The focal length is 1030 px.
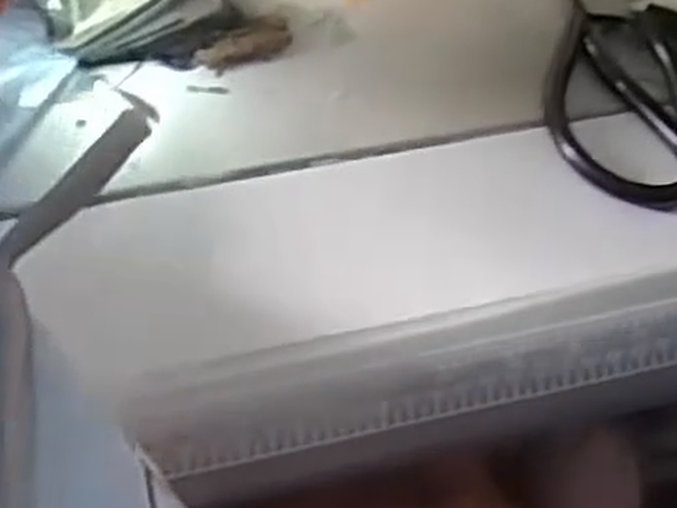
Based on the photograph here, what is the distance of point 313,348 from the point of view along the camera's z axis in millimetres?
369

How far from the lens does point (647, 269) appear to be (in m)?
0.39

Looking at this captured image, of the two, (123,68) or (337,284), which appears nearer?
(337,284)

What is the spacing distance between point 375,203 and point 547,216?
6.9 centimetres

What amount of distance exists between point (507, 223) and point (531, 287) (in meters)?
0.03

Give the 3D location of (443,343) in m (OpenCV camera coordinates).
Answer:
(0.038, 0.033, 0.374)

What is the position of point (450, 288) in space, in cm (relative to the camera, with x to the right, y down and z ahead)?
(4.2, 1.3, 38.3)

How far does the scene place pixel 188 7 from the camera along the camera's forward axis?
0.44 m

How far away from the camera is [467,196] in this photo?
0.41 metres

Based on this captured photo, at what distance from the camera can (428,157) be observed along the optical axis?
16.58 inches

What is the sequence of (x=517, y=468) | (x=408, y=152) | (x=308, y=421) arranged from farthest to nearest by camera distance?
1. (x=517, y=468)
2. (x=408, y=152)
3. (x=308, y=421)

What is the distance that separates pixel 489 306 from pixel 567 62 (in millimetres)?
124

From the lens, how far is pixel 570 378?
0.38 metres

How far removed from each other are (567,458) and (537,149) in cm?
19.2

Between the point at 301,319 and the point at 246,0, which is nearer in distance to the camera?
the point at 301,319

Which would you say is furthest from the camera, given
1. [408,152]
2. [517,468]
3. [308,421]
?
[517,468]

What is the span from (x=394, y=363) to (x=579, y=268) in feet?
0.27

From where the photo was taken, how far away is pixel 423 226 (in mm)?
398

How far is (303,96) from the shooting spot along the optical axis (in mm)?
438

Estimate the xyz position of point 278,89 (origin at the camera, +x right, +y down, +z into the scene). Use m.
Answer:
(-0.025, -0.070, 0.440)

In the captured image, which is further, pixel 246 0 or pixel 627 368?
pixel 246 0

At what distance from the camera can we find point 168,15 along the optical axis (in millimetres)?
438

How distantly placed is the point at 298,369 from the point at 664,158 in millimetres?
171
